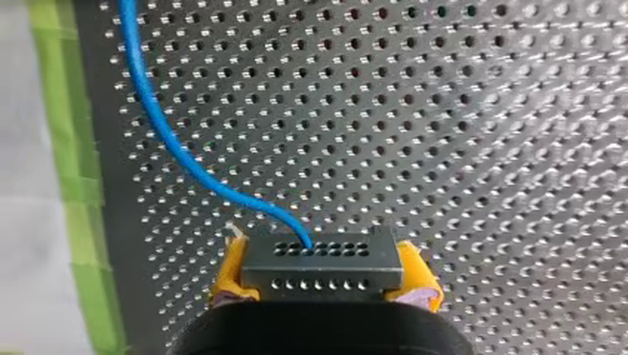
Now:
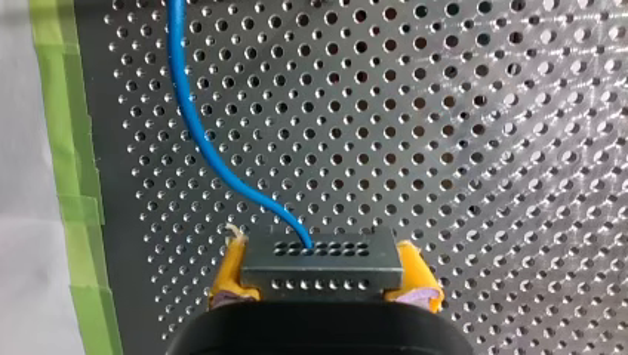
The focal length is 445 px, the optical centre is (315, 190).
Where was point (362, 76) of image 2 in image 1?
[354, 71]
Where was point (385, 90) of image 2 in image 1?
[376, 86]
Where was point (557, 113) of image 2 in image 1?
[535, 113]
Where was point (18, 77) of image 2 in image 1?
[15, 60]
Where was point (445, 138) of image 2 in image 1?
[431, 133]
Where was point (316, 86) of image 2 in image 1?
[310, 80]
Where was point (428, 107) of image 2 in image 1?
[417, 103]
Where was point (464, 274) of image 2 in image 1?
[444, 257]
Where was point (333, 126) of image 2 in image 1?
[327, 118]
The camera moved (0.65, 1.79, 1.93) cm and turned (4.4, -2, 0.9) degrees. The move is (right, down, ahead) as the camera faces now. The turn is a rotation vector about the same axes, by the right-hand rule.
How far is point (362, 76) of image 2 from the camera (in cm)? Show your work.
Match in image 1: (354, 71)
Lens distortion: small
Without the rotation = (354, 71) rotated by (-4.4, 2, -0.9) degrees = (367, 106)
Parallax in y = 106 - 76 = 30 px
Pixels from centre = 106 - 190 = -84 px
Depth = (focal length * move down - pixels from centre * move ahead) / parallax = (445 * 1.79 - (-84) * 1.93) / 30 = (796.55 - (-162.12)) / 30 = 958.67 / 30 = 32.0 cm
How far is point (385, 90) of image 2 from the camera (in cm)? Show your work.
Match in image 1: (376, 86)
Lens distortion: small
Without the rotation = (376, 86) rotated by (-4.4, 2, -0.9) degrees = (390, 120)
Parallax in y = 120 - 90 = 30 px
Pixels from centre = 120 - 190 = -70 px
Depth = (focal length * move down - pixels from centre * move ahead) / parallax = (445 * 1.79 - (-70) * 1.93) / 30 = (796.55 - (-135.1)) / 30 = 931.65 / 30 = 31.1 cm
